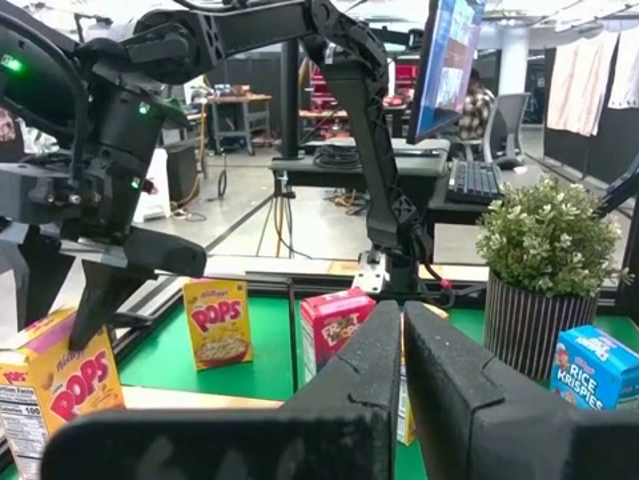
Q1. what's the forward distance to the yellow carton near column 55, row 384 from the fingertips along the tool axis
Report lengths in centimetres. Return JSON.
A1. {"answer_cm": 15.9}

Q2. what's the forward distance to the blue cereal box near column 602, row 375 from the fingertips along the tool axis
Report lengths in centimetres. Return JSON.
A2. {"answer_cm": 20.5}

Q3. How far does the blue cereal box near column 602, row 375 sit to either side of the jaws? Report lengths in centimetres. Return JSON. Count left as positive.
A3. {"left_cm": -19.1}

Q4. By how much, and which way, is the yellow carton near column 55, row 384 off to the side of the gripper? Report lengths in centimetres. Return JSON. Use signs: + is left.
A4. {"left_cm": 23.4}

